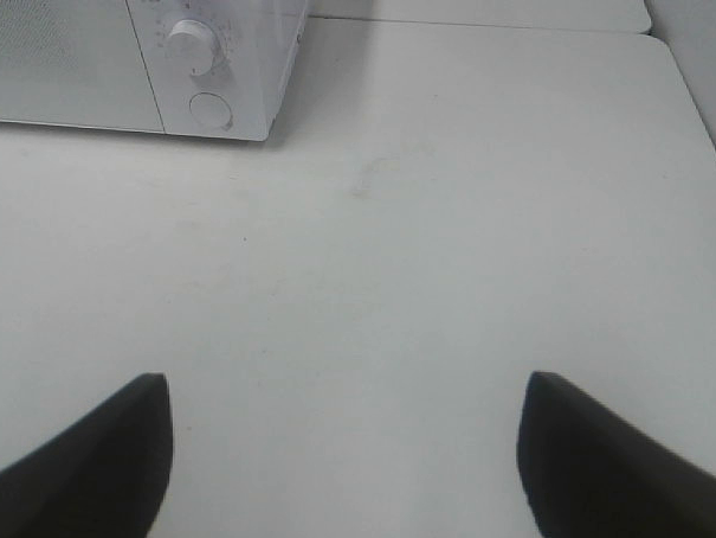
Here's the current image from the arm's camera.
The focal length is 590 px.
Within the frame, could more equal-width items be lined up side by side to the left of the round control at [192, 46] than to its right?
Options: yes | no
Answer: no
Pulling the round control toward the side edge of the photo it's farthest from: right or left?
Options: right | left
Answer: right
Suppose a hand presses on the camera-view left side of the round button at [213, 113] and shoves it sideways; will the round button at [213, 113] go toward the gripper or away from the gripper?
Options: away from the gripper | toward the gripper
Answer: toward the gripper
